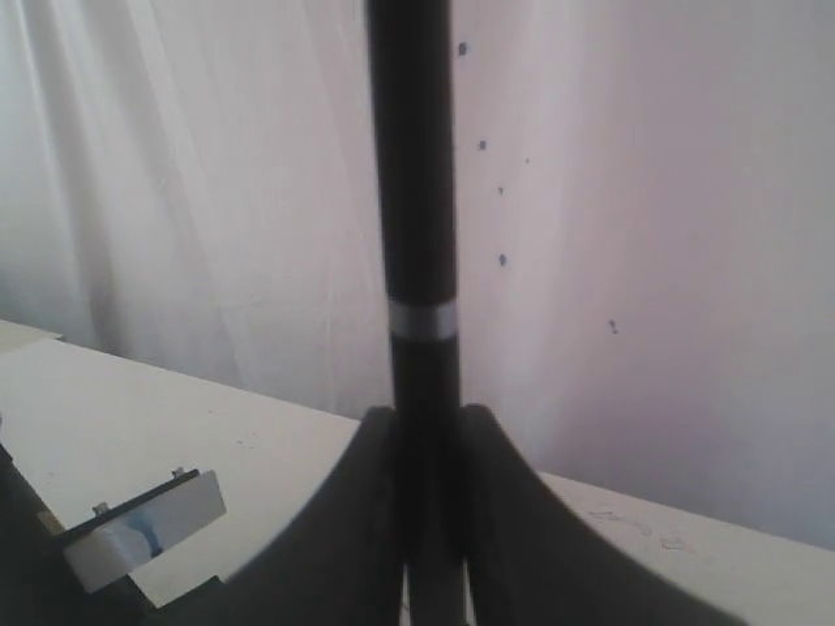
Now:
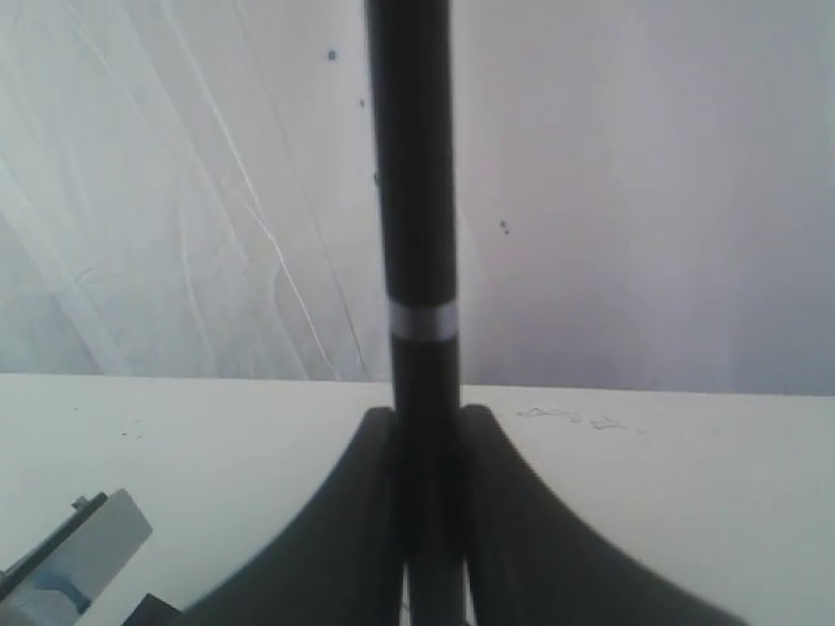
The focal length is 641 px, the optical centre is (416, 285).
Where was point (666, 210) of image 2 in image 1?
[782, 342]
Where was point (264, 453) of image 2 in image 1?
hidden
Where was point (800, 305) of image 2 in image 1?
out of view
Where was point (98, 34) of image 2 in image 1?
[301, 104]
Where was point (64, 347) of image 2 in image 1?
[218, 357]
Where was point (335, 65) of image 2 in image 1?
[484, 155]
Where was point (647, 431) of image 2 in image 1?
[716, 562]
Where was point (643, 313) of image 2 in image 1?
[748, 444]
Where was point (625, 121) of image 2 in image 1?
[749, 247]
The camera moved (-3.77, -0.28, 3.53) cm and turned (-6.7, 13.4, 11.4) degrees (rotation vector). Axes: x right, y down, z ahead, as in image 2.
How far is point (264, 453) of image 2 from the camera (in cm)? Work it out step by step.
In image 1: hidden, so can't triangulate
Estimated depth ≈ 49.8 cm
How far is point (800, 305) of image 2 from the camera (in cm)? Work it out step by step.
In image 1: out of view, so can't triangulate
Estimated depth ≈ 46.0 cm
